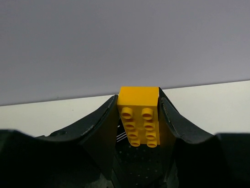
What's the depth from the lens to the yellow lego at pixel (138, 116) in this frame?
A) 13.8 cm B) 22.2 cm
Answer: A)
